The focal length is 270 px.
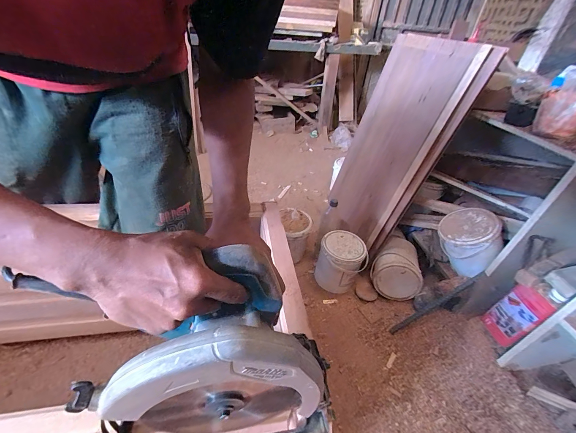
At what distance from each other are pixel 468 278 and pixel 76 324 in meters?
1.380

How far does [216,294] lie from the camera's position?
23.7cm

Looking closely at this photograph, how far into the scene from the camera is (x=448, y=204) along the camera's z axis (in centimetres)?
113.4

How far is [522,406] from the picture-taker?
2.855ft

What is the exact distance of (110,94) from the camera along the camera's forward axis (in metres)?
0.426

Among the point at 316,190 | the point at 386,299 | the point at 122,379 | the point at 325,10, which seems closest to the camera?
the point at 122,379

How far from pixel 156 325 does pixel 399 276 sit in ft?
3.375

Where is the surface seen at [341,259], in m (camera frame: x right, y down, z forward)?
(0.210, 0.167, 1.058)

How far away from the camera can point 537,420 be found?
849mm

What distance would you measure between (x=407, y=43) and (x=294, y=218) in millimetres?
935

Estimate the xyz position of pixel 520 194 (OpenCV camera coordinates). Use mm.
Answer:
(973, -91, 1136)

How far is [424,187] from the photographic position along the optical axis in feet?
4.143

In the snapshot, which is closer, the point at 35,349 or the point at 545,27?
the point at 35,349

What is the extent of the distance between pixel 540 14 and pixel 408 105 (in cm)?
69.8

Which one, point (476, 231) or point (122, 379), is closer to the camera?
point (122, 379)

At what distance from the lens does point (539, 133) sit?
77.3cm

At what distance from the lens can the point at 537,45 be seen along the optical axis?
117.2cm

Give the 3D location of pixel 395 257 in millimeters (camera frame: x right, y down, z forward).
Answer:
(439, 168, 1109)

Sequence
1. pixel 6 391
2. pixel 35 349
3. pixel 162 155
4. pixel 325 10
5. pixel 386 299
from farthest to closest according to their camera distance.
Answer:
pixel 325 10, pixel 386 299, pixel 35 349, pixel 6 391, pixel 162 155

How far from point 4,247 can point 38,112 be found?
34.1cm

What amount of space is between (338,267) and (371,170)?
0.521 m

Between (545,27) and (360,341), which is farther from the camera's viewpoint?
(545,27)

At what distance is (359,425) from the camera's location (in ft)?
2.591
